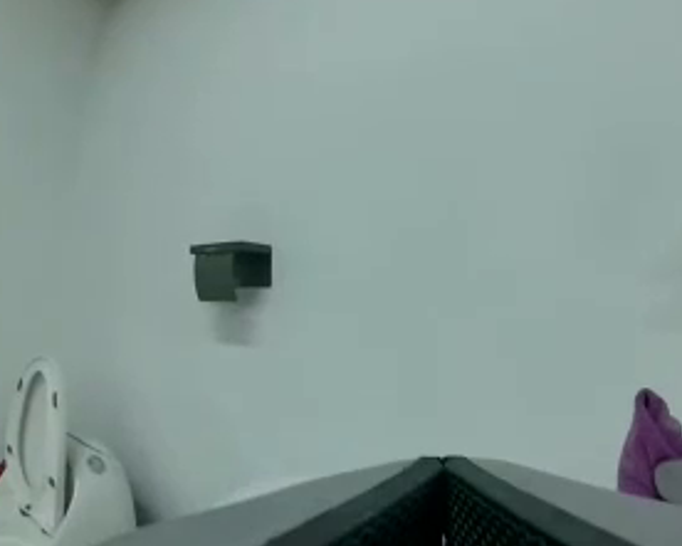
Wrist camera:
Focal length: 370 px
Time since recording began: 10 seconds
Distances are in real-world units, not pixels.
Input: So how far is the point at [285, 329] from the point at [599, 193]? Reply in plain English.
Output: The estimated distance from the point at [599, 193] to the point at [285, 329] is 74 centimeters.
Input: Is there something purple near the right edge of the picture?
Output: Yes, there is.
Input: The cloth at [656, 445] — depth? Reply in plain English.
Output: Measured from the camera, the cloth at [656, 445] is 15 centimeters away.
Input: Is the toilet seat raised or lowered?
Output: The toilet seat is raised.
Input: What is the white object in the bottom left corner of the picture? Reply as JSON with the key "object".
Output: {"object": "toilet"}
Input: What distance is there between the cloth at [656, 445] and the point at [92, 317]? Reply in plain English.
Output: The real-world distance between the cloth at [656, 445] and the point at [92, 317] is approximately 162 centimeters.
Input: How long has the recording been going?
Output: The recording has been going for 10 seconds.
